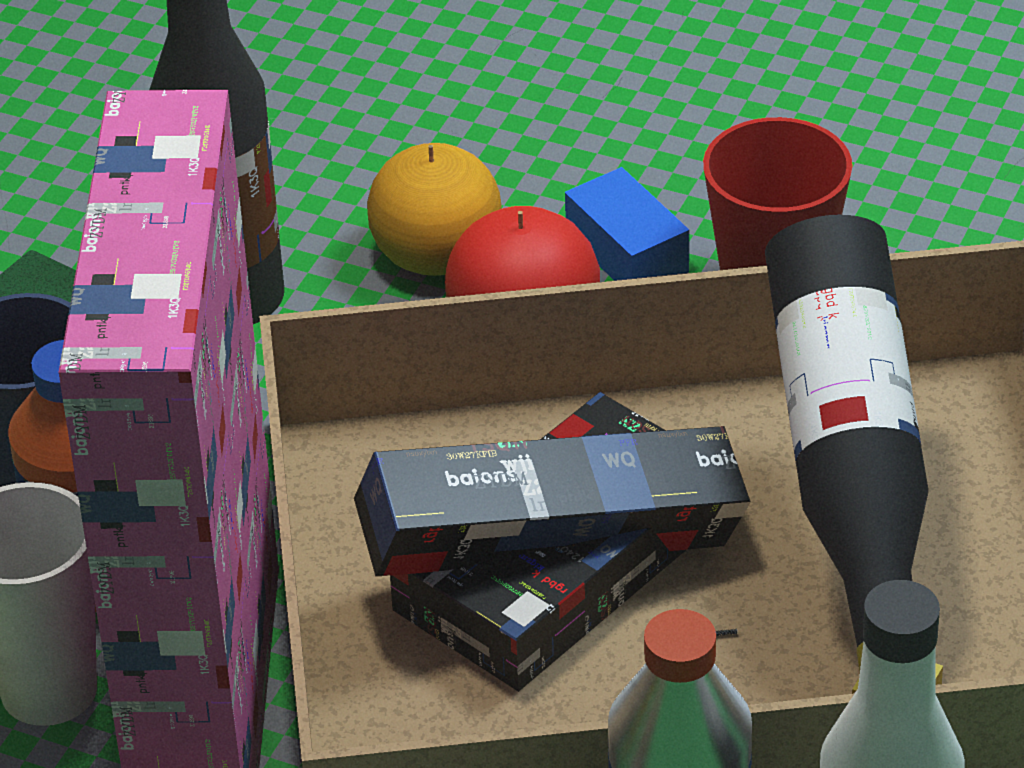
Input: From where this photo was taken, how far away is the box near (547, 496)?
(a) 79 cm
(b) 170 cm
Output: (b)
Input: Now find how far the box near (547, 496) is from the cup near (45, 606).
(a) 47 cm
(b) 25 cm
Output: (b)
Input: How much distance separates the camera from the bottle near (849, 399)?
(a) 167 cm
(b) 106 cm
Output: (a)
